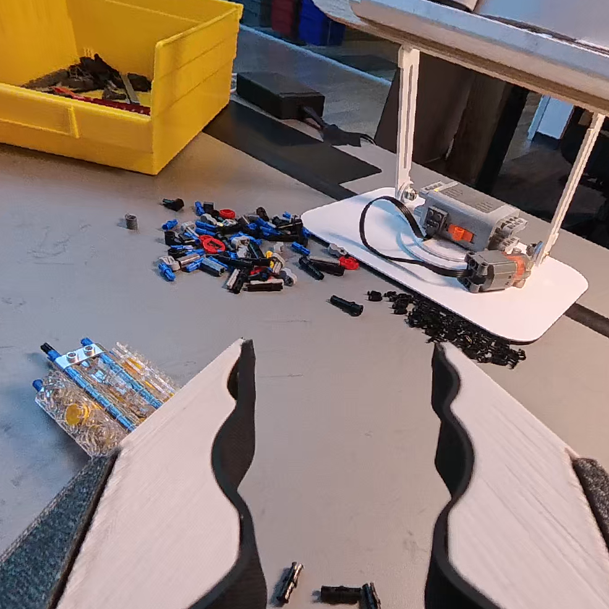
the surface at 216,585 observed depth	2.5 inches
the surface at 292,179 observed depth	20.9 inches
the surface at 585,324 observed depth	14.9 inches
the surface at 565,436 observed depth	10.6 inches
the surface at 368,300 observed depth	14.3 inches
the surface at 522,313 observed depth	14.6 inches
